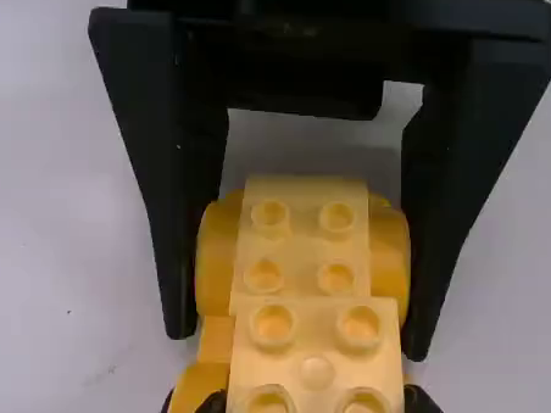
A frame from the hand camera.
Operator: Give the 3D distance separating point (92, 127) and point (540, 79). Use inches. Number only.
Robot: 6.2
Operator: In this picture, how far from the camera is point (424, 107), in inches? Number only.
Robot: 5.4
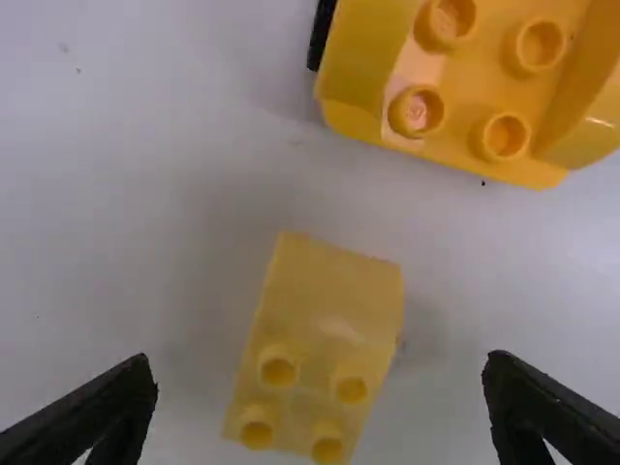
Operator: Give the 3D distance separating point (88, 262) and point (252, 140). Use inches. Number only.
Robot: 2.1
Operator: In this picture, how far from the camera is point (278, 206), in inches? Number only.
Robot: 3.7
